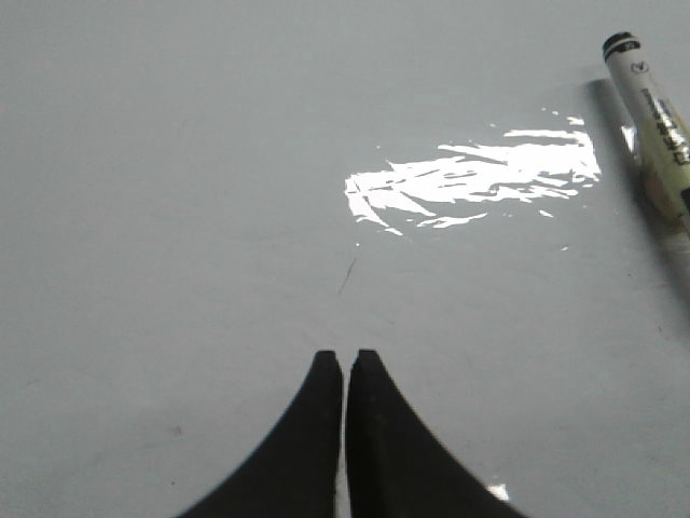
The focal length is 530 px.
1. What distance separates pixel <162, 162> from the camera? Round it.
About 0.23 m from the camera.
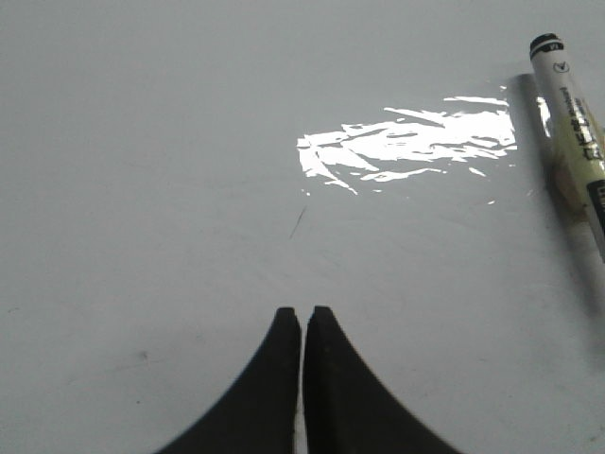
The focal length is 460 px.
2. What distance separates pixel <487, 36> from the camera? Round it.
About 0.25 m from the camera.
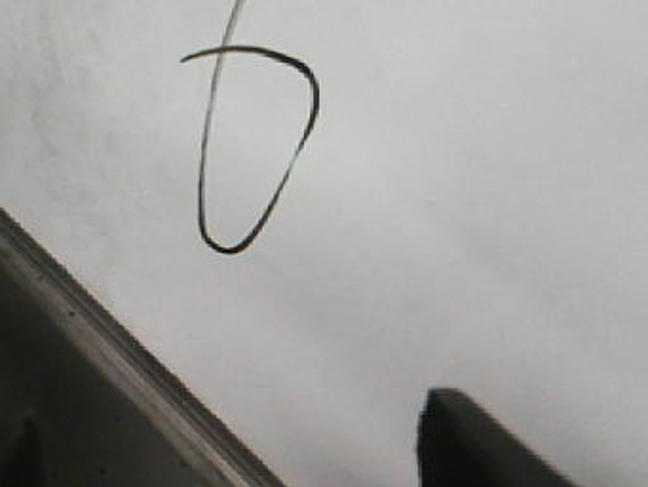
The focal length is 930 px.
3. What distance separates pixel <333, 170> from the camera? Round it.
About 0.24 m from the camera.
